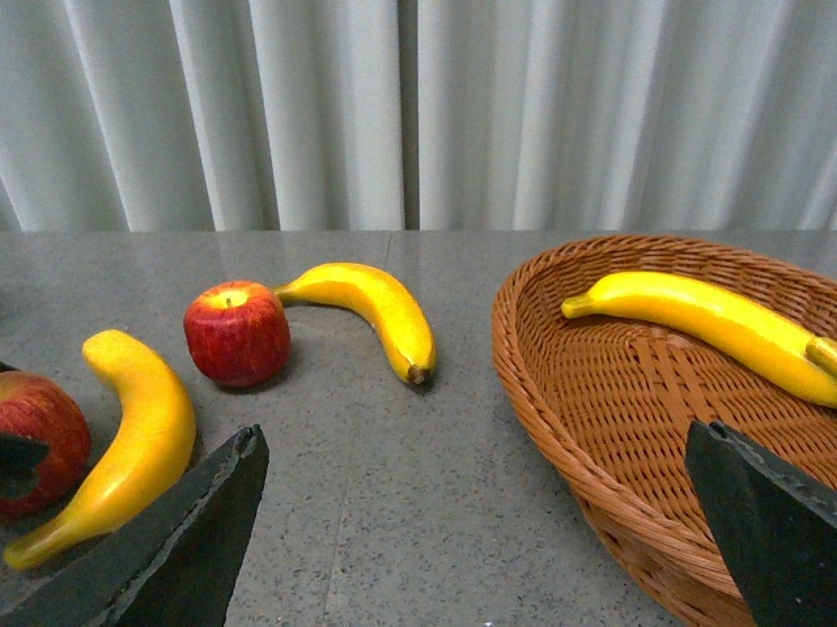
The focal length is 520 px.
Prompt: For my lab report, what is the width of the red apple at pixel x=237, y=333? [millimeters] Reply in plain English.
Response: 66 millimeters or so.

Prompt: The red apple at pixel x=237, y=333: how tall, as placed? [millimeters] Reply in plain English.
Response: It's 63 millimeters tall.

